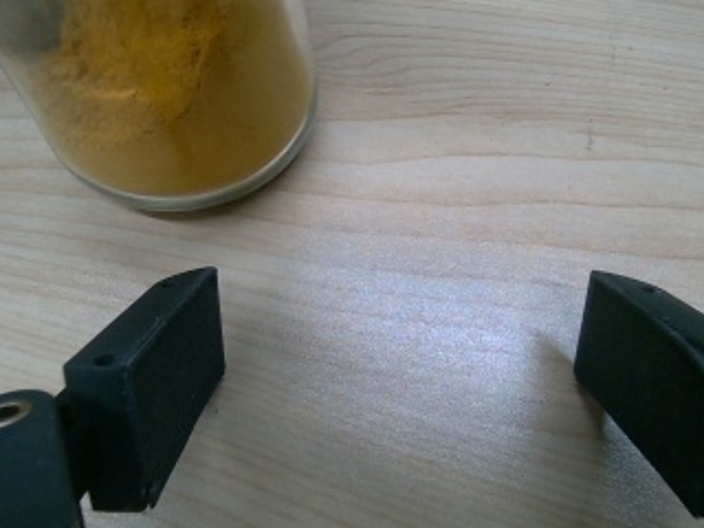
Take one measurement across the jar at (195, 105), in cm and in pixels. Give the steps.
True size ≈ 8.1 cm
Endpoints: (29, 105), (313, 105)
Apparent size = 313 - 29 = 284 px
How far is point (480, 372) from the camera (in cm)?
13.4
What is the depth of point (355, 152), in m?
0.167
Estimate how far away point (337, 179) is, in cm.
16.3
